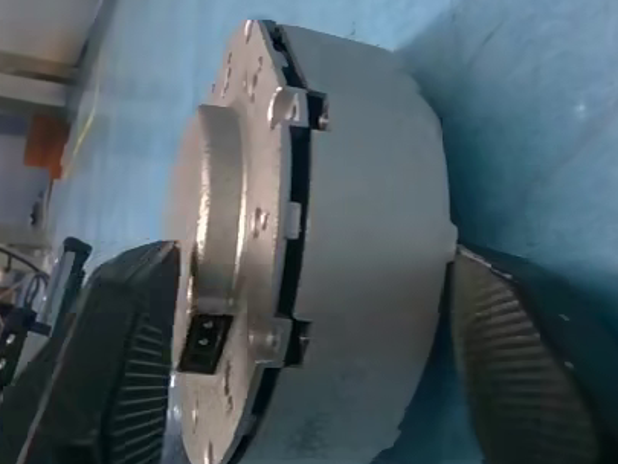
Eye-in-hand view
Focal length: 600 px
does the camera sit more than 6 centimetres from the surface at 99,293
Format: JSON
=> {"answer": true}
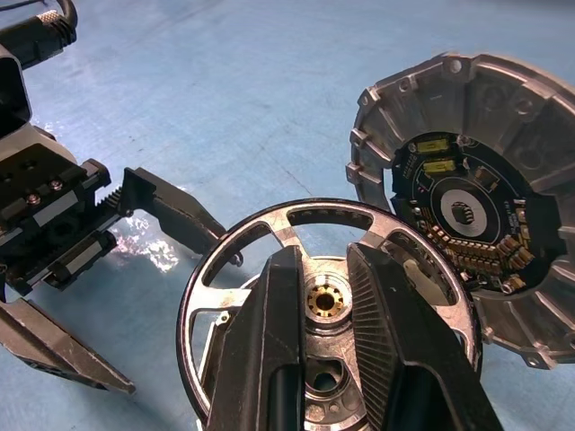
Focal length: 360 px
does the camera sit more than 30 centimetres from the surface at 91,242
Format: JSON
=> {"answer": false}
